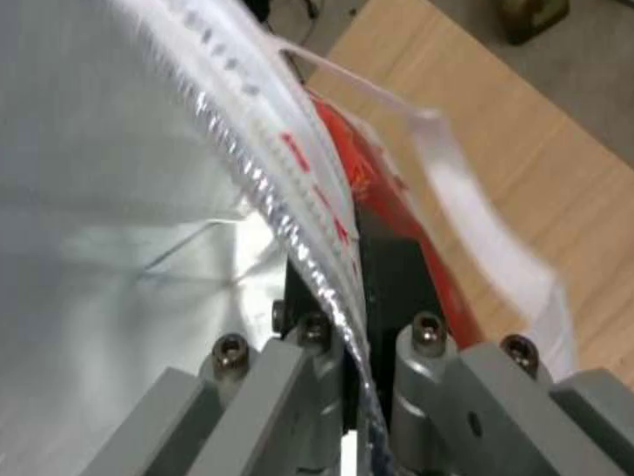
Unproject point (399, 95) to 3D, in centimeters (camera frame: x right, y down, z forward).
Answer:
(11.0, -14.2, 55.6)

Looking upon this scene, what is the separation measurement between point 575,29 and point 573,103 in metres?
0.214

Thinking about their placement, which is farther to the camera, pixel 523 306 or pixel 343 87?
pixel 343 87

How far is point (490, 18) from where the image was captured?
1482mm

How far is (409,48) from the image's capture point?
0.575 metres

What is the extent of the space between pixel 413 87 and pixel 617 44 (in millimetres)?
974

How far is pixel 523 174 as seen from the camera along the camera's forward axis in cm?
40.8

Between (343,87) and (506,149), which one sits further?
(343,87)

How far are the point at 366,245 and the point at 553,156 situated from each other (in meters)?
0.350

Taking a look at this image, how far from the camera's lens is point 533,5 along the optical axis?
1262 mm

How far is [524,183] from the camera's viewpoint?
1.328 feet

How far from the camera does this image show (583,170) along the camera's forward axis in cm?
37.3

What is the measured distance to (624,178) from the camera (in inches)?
13.81

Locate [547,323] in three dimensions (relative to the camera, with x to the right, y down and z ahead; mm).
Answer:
(188, 52, 348)

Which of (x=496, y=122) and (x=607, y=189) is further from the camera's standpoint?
(x=496, y=122)

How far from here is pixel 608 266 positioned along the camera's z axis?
1.108ft

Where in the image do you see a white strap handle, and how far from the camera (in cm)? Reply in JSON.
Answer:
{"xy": [484, 234], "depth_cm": 41.0}

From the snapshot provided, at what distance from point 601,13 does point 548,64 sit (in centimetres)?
17.4
